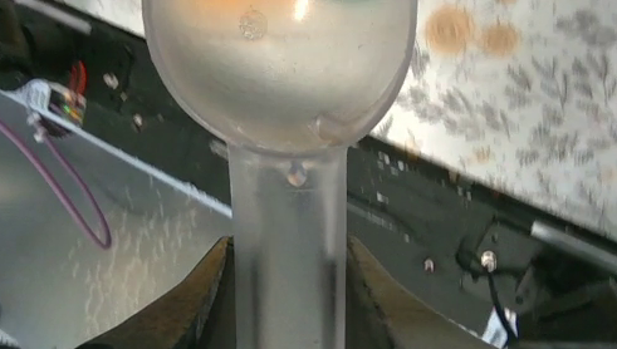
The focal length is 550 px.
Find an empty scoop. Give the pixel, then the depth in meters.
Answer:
[283, 10], 0.112 meters

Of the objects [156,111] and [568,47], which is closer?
[568,47]

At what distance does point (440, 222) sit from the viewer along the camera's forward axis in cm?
49.7

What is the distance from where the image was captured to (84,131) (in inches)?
25.35

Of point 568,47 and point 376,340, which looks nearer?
point 376,340

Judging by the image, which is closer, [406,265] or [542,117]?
[542,117]

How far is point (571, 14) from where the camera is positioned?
1.422 ft

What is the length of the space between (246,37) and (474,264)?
421mm

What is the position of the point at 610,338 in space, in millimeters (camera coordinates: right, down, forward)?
(173, 94, 313)

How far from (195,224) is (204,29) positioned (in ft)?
1.657

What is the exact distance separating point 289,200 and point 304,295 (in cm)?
2.4

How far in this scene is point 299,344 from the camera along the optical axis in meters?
0.133

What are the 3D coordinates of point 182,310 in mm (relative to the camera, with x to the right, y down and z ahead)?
(-21, 23, 90)

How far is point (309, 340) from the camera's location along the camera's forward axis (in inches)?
5.26

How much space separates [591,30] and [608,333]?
0.239 metres

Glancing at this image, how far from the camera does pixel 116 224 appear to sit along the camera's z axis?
647 mm

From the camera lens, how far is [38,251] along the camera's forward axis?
0.708 meters

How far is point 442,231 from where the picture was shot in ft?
1.630
